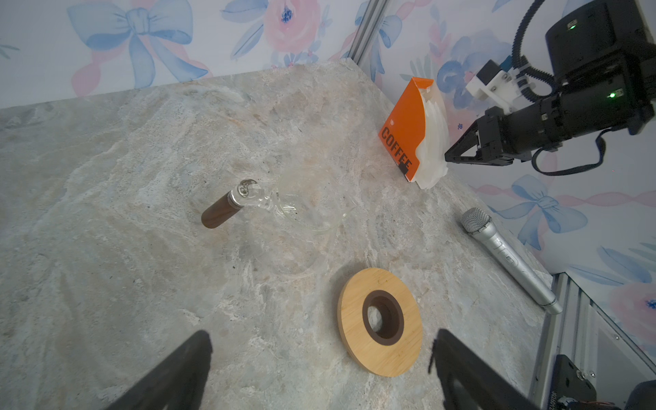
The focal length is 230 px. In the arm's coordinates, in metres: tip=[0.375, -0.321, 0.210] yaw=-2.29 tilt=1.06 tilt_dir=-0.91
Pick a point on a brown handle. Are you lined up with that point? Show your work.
Brown handle: at (224, 208)
Where the gripper would land if it went straight down: (262, 357)
Gap right in the image ≈ -0.063 m
Gap up in the image ≈ 0.120 m
Image right, in the arm's axes = (cos(yaw), sin(yaw)) = (cos(-2.29), sin(-2.29)) = (-0.659, -0.752)
Image up, in the arm's axes = (-sin(yaw), cos(yaw)) = (0.752, -0.659)
Move = gap right · image right + gap up · image up = -0.063 · (-0.659, -0.752) + 0.120 · (0.752, -0.659) = (0.132, -0.032) m
Target = tip + move = (0.375, -0.321) + (0.132, -0.032) = (0.507, -0.353) m
Length of the move = √(0.132² + (-0.032)²) = 0.136 m
Lined up (within 0.02 m)? 0.136 ≥ 0.02, so no
